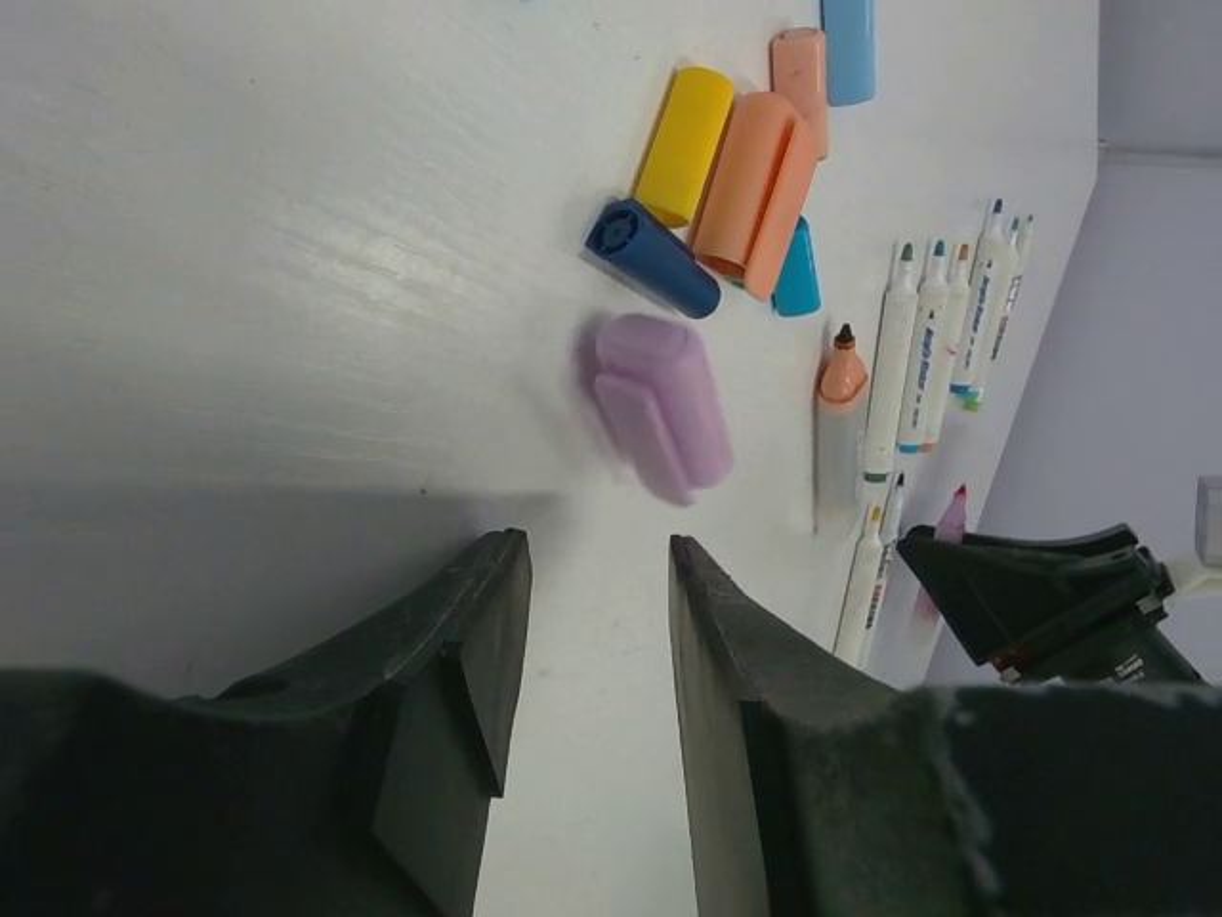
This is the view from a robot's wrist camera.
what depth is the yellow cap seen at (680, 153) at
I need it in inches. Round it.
6
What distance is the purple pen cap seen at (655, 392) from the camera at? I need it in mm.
147
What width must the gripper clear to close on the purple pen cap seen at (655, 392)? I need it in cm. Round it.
2
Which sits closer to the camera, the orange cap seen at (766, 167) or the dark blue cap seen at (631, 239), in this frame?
dark blue cap
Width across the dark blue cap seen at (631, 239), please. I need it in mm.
11
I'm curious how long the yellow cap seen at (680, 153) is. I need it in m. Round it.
0.03
